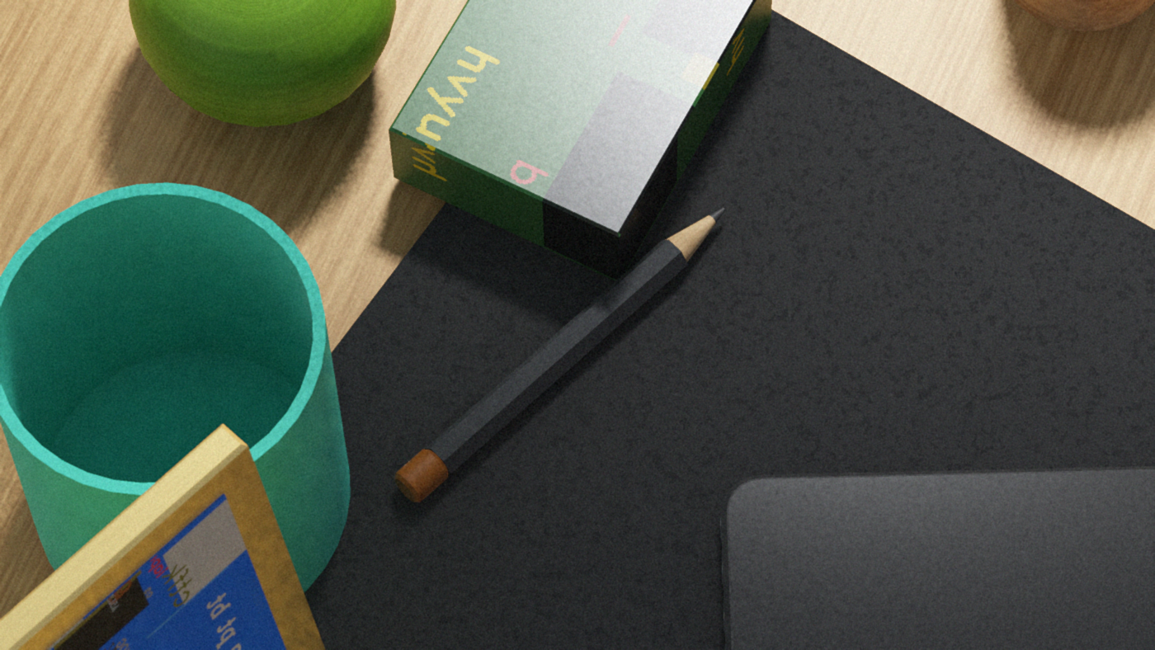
[request] What depth would a depth sensor at the camera report for the pencil @ (550, 361)? Tell me briefly.
[reply] It's 1101 millimeters away.
[request] How far is the pencil @ (550, 361) located from point (101, 336)? Tell me briefly.
[reply] Roughly 116 millimeters.
[request] How far from the camera would you say point (335, 474) is? Tell me briefly.
[reply] 1060 millimeters from the camera.
[request] what is distance of point (955, 573) to the camera
Tell me briefly.
[reply] Roughly 1075 millimeters.
[request] So how far away from us is point (101, 336) in this picture? Tell me briefly.
[reply] Close to 1084 millimeters.
[request] I want to know how far point (1018, 105) is from the camera. Tell me briefly.
[reply] Looks like 1144 millimeters.
